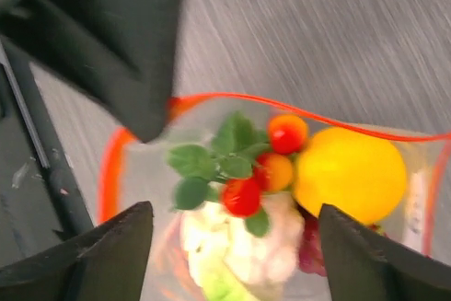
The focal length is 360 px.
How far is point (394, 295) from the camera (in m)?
0.08
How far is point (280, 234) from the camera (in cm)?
23.3
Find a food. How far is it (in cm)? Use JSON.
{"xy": [273, 168], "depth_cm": 21.8}
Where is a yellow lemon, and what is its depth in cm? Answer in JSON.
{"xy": [349, 169], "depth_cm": 22.3}
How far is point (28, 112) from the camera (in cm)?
44.8
